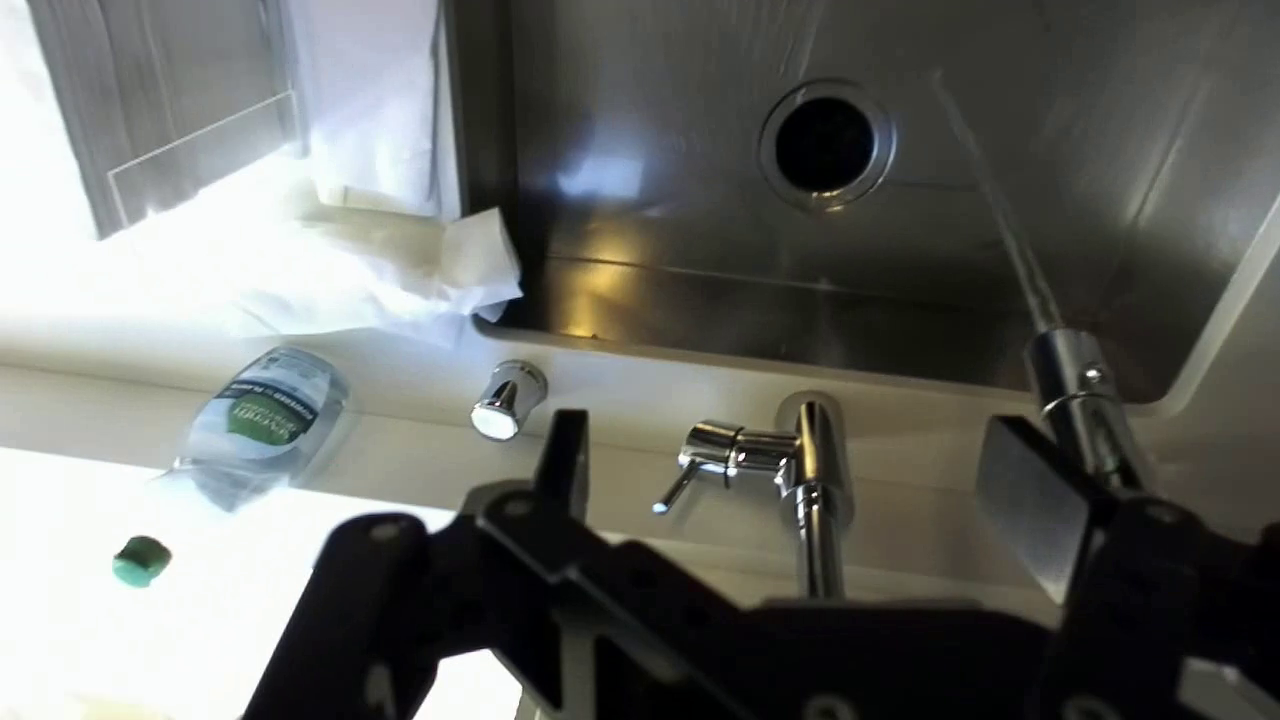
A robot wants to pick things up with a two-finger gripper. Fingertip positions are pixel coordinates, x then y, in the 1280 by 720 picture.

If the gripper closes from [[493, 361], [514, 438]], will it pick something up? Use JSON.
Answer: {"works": true}

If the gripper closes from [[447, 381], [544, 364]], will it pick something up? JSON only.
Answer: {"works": false, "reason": "slips"}

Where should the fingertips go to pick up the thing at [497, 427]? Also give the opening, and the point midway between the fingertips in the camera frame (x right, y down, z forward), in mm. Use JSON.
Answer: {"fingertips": [[471, 385], [543, 415]], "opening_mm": 63, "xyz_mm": [-113, 31, 602]}

